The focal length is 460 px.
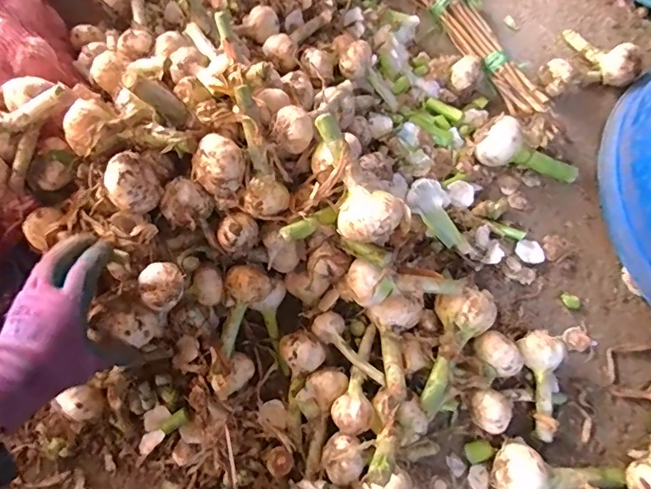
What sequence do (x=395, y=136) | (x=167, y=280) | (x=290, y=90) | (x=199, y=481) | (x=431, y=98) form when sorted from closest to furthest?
(x=167, y=280) < (x=199, y=481) < (x=290, y=90) < (x=395, y=136) < (x=431, y=98)

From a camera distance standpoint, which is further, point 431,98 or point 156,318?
point 431,98

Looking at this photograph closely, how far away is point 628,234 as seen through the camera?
0.608 m

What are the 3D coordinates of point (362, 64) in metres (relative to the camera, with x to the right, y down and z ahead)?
(0.048, -0.239, 0.613)

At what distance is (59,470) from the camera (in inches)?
18.88

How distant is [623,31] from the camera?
79.6cm

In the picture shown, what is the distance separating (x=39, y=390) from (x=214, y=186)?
0.755ft

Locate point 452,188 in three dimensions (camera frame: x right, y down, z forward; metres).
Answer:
(0.164, -0.073, 0.614)

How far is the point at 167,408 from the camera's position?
498 mm

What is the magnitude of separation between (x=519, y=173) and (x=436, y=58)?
0.208 m

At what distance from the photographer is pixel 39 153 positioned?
0.436m

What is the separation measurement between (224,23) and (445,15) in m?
0.399

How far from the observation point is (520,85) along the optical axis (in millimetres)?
667

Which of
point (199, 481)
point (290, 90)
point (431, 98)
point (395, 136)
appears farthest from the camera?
point (431, 98)

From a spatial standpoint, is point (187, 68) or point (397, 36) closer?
point (187, 68)

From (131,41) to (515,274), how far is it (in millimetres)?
567

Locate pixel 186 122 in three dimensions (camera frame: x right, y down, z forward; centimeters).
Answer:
(-14.0, -12.2, 45.2)

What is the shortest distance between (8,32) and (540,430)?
0.768 metres

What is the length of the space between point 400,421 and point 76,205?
1.290 feet

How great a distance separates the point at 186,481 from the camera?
481mm

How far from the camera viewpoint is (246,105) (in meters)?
0.437

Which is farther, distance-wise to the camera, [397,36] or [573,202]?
[397,36]

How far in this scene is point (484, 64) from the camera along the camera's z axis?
689 millimetres
